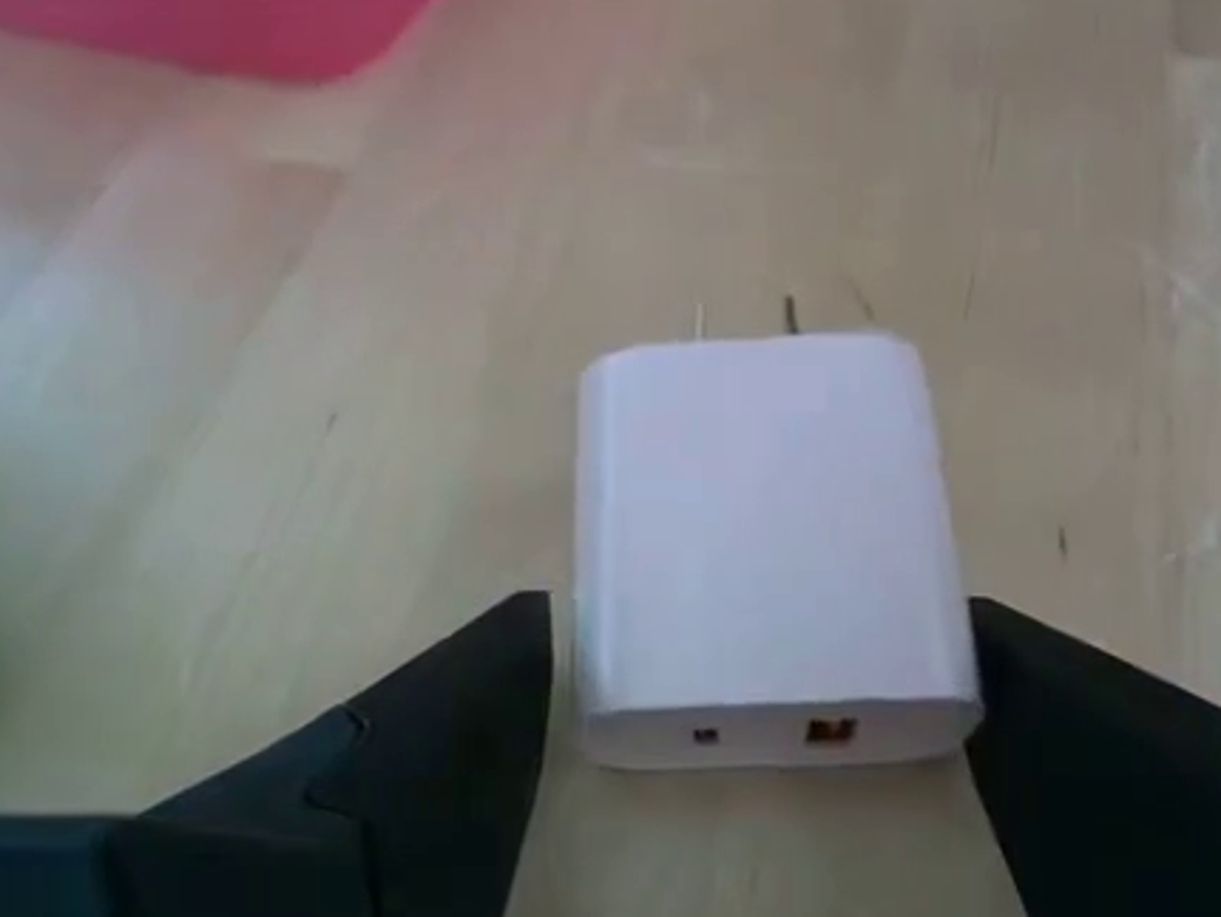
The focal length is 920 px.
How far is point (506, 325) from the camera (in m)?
0.146
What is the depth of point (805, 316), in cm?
14.2
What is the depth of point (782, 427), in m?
0.104
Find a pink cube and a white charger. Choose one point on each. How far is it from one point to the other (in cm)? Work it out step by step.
Pink cube: at (245, 15), depth ≈ 17.1 cm
White charger: at (776, 640), depth ≈ 9.2 cm
Gap across the image ≈ 13.5 cm
Depth gap = 17.1 − 9.2 = 7.9 cm
Straight-line distance = √(gap across the image² + depth gap²) = √(13.5² + 7.9²) = 15.6 cm
